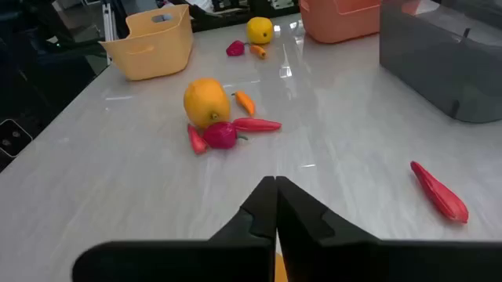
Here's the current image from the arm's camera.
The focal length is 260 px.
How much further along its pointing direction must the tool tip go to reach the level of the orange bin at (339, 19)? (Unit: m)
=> Roughly 0.364 m ahead of the tips.
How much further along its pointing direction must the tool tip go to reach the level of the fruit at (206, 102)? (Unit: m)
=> Roughly 0.188 m ahead of the tips.
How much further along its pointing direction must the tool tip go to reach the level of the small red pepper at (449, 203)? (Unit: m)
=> Roughly 0.061 m ahead of the tips.
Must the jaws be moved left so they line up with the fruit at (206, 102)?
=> yes
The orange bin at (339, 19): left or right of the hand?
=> From what I can see, right.
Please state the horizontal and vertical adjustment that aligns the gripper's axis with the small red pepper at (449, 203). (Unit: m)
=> Go 0.135 m right and 0.051 m down.
